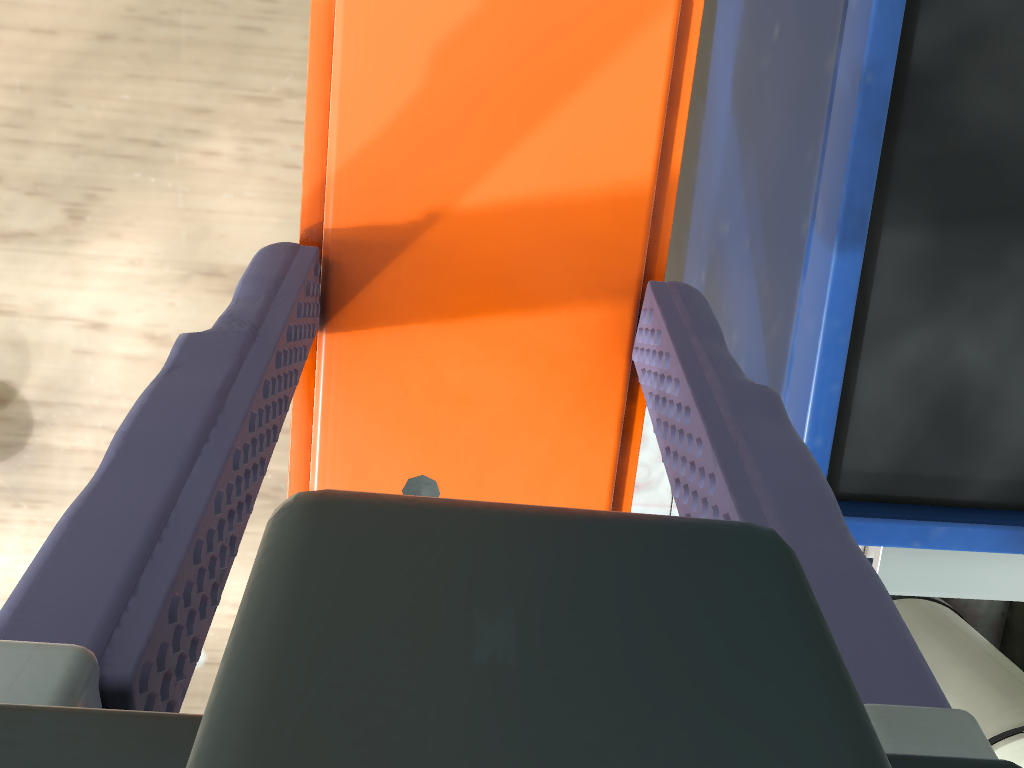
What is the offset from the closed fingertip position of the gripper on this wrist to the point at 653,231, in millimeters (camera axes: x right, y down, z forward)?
(34, -14, 3)

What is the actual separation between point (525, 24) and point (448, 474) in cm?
8.6

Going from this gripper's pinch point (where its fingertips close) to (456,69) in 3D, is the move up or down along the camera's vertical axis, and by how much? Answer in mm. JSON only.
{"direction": "up", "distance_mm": 41}

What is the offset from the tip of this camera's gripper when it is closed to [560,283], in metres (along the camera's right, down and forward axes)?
(0.015, -0.004, -0.001)

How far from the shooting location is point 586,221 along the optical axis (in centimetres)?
16.5

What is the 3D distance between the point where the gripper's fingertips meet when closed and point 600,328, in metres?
0.024

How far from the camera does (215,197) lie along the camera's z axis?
0.291m

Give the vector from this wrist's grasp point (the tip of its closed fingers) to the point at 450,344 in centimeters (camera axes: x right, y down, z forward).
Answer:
(-0.6, 0.8, 0.1)

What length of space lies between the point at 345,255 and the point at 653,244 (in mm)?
60

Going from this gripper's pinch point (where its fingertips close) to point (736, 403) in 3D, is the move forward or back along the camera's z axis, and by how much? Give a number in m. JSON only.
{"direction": "back", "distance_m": 0.040}

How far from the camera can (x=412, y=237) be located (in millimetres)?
164

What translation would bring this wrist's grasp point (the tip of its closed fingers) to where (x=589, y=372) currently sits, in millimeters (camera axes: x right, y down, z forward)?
(21, 13, 4)

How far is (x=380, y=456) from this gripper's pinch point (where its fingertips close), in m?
0.037

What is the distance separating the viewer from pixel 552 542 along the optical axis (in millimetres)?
48

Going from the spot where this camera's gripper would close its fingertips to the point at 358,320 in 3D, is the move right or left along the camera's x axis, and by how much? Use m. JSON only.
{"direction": "left", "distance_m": 0.024}

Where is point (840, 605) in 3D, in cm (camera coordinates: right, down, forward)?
(3.5, 2.4, 9.3)

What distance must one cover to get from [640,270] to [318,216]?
63mm

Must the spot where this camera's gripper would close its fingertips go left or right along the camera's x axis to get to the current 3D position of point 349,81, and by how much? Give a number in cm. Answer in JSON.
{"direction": "left", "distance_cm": 2.3}

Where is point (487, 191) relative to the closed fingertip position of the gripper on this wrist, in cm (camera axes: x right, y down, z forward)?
(0.1, -2.0, -0.5)

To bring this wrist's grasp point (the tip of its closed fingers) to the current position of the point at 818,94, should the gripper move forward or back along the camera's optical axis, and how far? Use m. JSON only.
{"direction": "forward", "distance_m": 0.063}
